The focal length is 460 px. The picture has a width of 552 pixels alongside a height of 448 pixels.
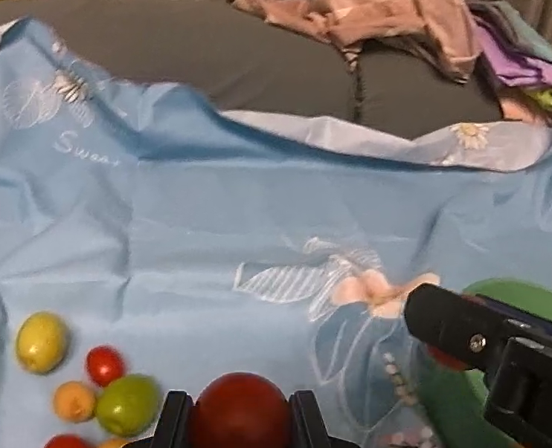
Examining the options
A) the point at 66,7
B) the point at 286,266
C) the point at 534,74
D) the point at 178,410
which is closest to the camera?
the point at 178,410

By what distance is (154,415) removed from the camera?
0.245 metres

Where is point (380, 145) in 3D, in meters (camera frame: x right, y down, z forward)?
(0.146, -0.112, 0.625)

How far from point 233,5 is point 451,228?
0.466 m

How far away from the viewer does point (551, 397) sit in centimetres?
6.9

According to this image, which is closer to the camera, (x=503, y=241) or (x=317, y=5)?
(x=503, y=241)

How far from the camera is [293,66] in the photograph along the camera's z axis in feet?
2.046

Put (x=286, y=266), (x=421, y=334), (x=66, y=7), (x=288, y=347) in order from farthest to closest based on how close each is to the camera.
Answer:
(x=66, y=7) → (x=286, y=266) → (x=288, y=347) → (x=421, y=334)

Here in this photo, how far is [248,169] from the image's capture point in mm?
592

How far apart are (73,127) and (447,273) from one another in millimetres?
473

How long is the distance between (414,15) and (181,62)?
349 millimetres

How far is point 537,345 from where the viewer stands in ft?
0.263

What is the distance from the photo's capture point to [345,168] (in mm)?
644

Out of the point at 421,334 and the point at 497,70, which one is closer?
the point at 421,334

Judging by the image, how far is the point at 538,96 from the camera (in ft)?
2.181

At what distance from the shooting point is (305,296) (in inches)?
14.20

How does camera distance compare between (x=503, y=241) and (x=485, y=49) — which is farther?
(x=485, y=49)

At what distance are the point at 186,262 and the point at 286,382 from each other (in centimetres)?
12.3

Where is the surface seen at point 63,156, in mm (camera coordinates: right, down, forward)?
(-256, -89, 514)

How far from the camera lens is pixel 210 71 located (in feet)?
1.904

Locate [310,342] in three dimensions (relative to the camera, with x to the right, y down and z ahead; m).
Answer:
(0.027, 0.089, 0.338)

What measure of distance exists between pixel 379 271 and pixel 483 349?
1.018ft

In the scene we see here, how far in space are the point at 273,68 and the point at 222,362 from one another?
439 mm
